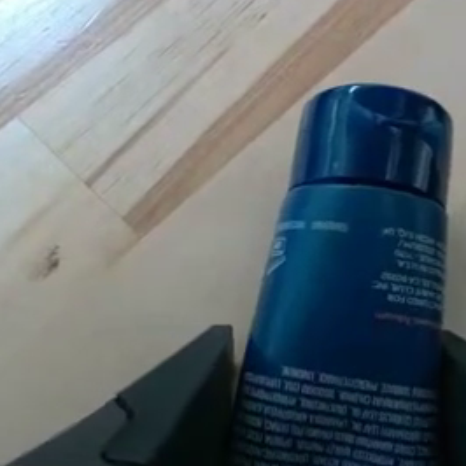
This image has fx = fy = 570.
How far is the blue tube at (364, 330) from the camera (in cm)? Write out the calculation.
Real size ≈ 3.1 cm
Edge pixels: (251, 328), (442, 333)
Apparent size = √((442 − 251)² + (333 − 328)²) = 191 px
Distance = focal length × real size ÷ apparent size = 570 × 3.1 ÷ 191 = 9.3 cm
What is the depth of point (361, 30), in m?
0.13
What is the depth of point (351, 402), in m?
0.09
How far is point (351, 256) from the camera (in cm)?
9.0
